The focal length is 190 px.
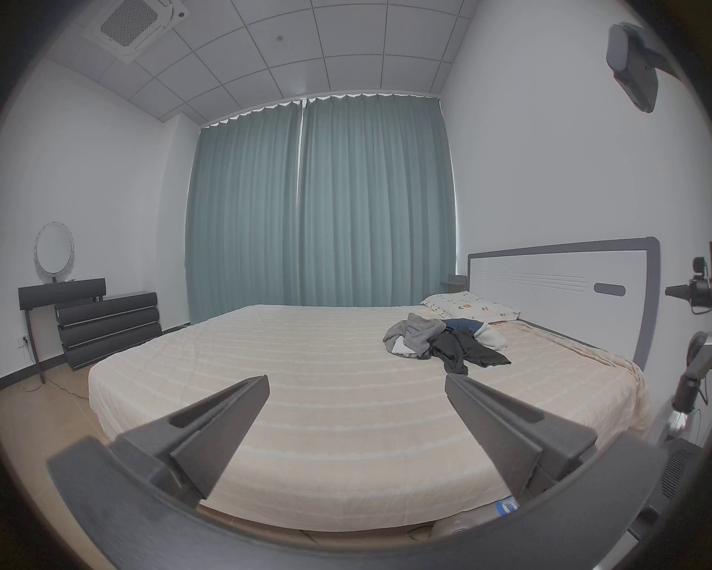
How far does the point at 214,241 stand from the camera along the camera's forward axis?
200.4 cm

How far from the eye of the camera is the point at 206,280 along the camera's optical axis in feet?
6.73

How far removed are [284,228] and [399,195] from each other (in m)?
1.27

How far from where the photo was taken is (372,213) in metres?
1.90

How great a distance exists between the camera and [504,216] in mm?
1085

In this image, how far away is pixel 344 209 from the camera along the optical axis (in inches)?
75.00

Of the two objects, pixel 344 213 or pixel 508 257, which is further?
pixel 344 213

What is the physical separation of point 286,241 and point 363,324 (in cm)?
133.7

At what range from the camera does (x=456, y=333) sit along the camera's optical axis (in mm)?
699

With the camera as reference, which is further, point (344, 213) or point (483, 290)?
point (344, 213)

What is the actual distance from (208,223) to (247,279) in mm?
927

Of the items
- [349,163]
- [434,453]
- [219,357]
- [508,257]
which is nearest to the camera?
[434,453]

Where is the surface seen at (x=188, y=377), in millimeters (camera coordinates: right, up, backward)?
(-536, -298, -459)

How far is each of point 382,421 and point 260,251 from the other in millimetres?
2074

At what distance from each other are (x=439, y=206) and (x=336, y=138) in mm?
1358

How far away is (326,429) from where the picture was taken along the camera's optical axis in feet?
1.14

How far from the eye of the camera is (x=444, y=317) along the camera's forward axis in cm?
119.8

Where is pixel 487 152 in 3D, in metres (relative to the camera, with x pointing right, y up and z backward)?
(1.040, 1.038, -1.137)

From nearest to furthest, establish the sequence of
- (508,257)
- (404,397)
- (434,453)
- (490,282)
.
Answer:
(434,453) < (404,397) < (508,257) < (490,282)

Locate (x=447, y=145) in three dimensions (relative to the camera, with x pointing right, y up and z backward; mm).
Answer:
(1066, 1600, -1781)

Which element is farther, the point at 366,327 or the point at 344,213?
the point at 344,213

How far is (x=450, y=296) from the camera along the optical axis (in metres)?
1.46

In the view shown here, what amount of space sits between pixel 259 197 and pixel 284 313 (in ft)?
4.75
